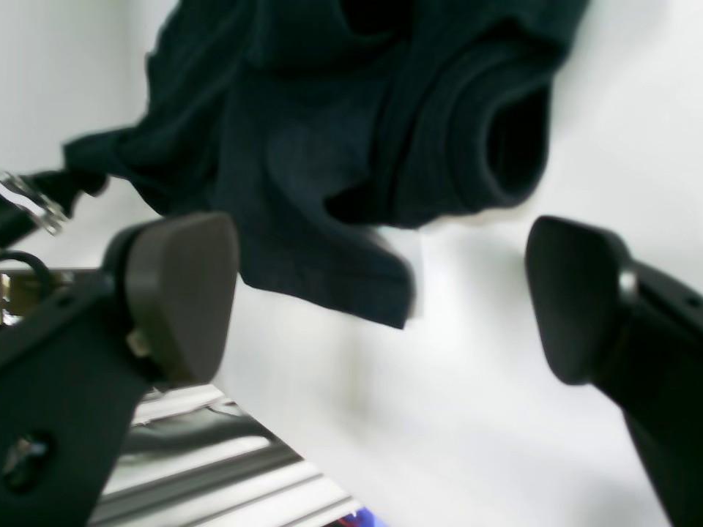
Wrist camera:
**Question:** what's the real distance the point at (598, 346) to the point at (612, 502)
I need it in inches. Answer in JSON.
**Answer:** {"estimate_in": 3.2}

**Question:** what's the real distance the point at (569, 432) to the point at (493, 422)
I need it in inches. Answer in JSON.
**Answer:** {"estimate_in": 1.1}

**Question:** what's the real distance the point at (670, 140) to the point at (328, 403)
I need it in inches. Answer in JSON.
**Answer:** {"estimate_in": 8.1}

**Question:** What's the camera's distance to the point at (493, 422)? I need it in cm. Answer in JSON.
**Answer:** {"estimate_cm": 14.6}

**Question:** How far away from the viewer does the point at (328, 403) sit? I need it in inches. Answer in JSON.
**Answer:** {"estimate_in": 9.4}

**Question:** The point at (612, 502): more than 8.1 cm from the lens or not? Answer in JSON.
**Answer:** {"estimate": true}

